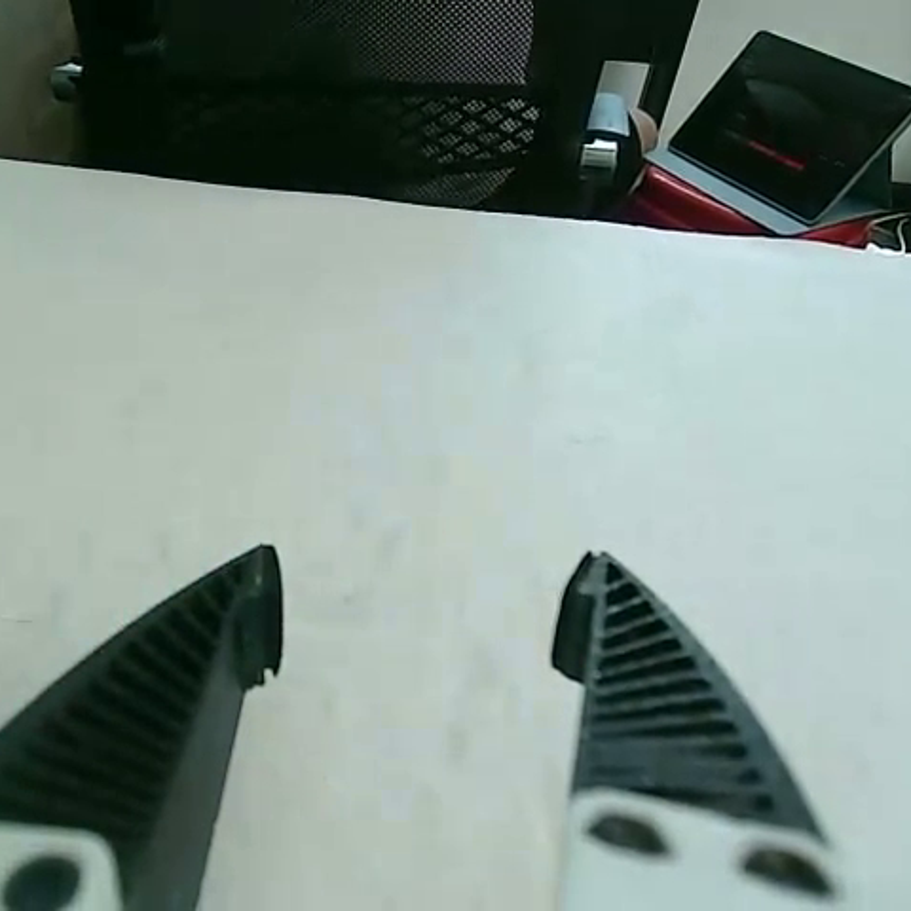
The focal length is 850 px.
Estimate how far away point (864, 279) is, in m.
0.394
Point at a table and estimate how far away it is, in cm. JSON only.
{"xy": [416, 608], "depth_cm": 25.4}
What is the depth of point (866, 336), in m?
0.363
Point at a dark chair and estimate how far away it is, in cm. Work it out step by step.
Pixel: (340, 97)
Endpoints: (84, 108), (589, 108)
Apparent size = 589 - 84 = 505 px
Actual size ~ 40.6 cm
Distance = focal length * actual size / apparent size = 850 * 40.6 / 505 = 68.3 cm
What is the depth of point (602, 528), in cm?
28.0
